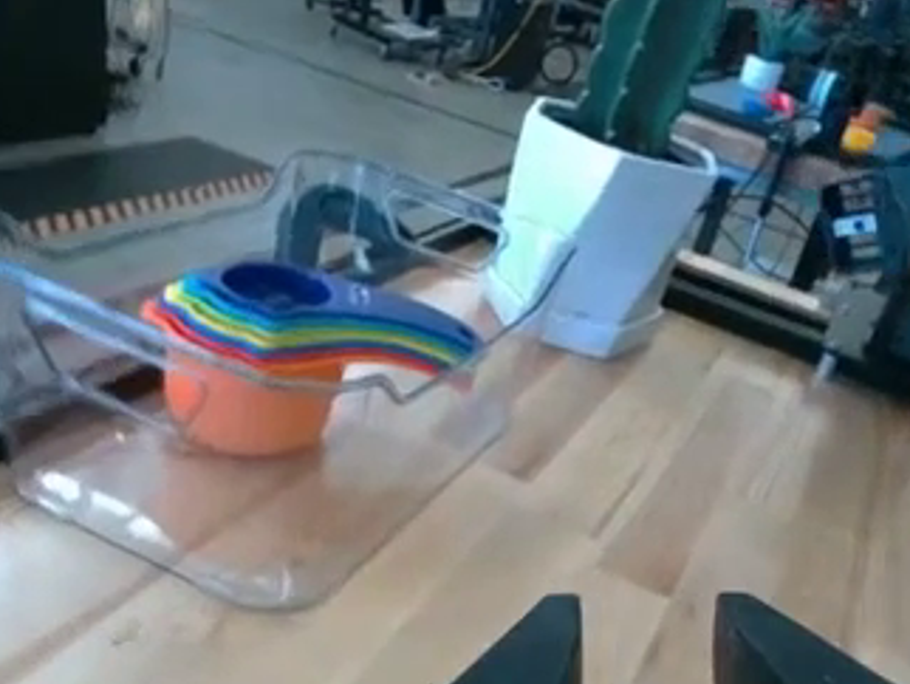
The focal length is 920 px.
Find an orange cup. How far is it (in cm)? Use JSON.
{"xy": [250, 419], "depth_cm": 41.9}
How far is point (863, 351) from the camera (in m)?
0.732
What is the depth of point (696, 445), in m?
0.567
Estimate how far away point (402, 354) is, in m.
0.445
